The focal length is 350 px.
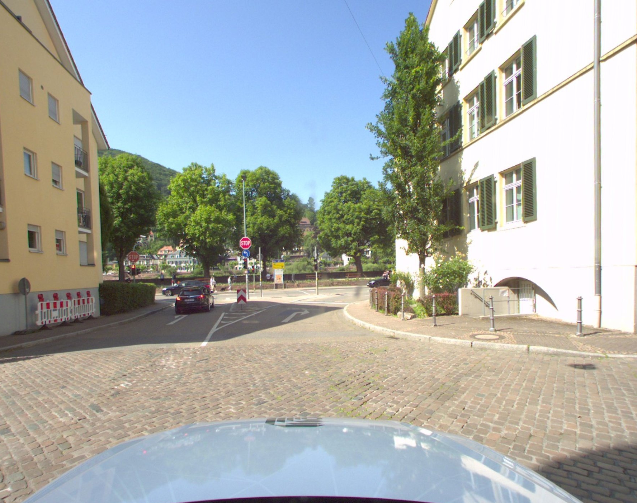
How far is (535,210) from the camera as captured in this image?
11.2m

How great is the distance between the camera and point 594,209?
9300mm

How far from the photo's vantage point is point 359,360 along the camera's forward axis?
6.65 meters

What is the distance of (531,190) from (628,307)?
4231mm

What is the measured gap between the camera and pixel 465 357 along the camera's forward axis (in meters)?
6.94

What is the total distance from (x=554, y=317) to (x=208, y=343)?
1012 cm

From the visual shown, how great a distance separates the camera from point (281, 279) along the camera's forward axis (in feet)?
141

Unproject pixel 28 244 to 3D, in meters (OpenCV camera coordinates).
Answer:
(-10.70, -0.27, 11.98)

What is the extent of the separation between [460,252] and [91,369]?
13605 mm

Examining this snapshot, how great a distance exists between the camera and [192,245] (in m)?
45.6

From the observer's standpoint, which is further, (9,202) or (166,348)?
(9,202)

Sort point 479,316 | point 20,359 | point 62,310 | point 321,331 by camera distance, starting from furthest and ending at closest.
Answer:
point 62,310 > point 479,316 > point 321,331 > point 20,359

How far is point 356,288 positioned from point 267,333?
2839 cm

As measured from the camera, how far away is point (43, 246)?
41.7 feet

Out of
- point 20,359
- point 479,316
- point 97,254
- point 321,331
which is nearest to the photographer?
point 20,359

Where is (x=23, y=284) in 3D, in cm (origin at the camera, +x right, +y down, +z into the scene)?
(-1022, 110, 1111)

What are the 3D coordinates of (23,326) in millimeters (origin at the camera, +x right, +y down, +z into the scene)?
(-10492, 2606, 11285)

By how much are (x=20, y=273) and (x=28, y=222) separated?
1941mm

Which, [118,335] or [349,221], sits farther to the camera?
[349,221]

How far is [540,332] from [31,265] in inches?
639

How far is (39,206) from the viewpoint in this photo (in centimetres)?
1273

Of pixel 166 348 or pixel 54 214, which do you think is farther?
pixel 54 214

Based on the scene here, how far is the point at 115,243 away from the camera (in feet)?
142
